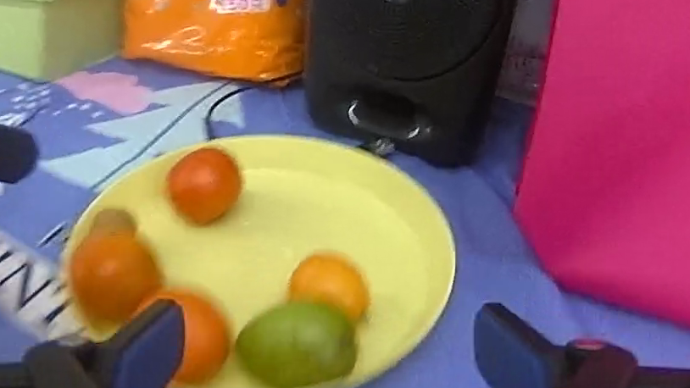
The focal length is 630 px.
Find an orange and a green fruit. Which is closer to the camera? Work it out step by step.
Orange: pixel (203, 178), depth ≈ 31.6 cm
Green fruit: pixel (293, 346), depth ≈ 22.4 cm
Comparison: 22.4 < 31.6
Closer: green fruit
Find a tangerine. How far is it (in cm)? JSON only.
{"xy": [114, 270], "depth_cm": 25.1}
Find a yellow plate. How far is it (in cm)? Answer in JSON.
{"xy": [312, 193], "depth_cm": 35.4}
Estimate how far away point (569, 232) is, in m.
0.28
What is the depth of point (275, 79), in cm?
45.9
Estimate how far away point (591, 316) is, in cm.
28.1
